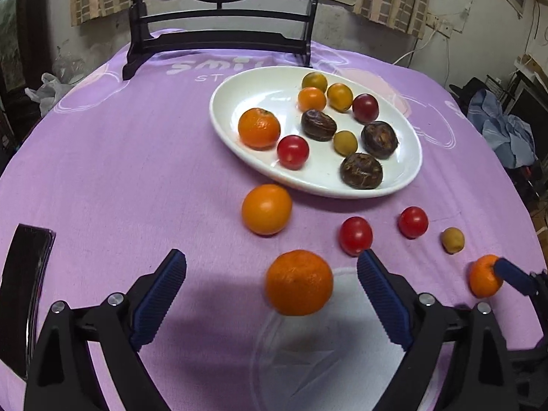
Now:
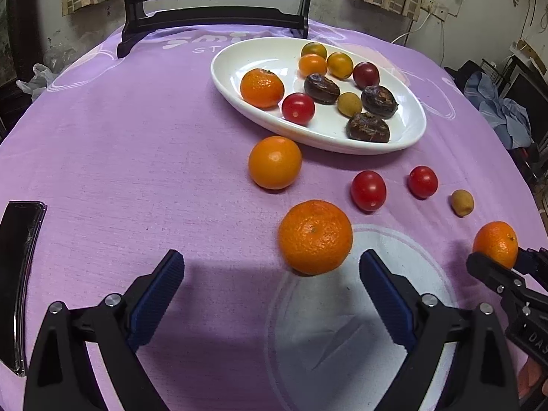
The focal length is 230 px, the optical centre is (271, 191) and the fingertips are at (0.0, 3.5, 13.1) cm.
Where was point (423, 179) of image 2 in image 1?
[413, 221]
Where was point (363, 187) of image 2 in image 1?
[350, 233]
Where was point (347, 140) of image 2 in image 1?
[338, 187]
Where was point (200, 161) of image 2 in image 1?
[198, 203]
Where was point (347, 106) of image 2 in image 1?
[342, 145]
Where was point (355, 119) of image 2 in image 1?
[349, 161]
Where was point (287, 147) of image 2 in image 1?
[278, 196]
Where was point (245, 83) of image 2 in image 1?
[242, 124]
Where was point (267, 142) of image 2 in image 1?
[259, 190]
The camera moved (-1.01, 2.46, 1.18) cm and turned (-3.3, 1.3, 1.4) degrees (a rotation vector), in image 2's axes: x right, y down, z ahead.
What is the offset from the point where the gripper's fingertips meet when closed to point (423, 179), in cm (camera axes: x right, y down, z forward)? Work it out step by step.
Same point in image 1: (413, 221)
Lens distortion: too large to triangulate
Estimated depth ≈ 17.5 cm
Right of the camera ≈ 13.8 cm
Down from the camera ≈ -1.0 cm
Offset = (right, down, depth) - fingertips = (13.8, -1.0, 17.5) - (0.0, 3.5, 13.1) = (13.8, -4.5, 4.4) cm
Between the fingers? no
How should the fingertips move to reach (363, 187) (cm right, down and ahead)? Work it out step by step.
Same point in image 1: (350, 233)
Lens distortion: too large to triangulate
Estimated depth ≈ 15.6 cm
Right of the camera ≈ 6.7 cm
Down from the camera ≈ -0.2 cm
Offset = (right, down, depth) - fingertips = (6.7, -0.2, 15.6) - (0.0, 3.5, 13.1) = (6.7, -3.7, 2.5) cm
Between the fingers? no
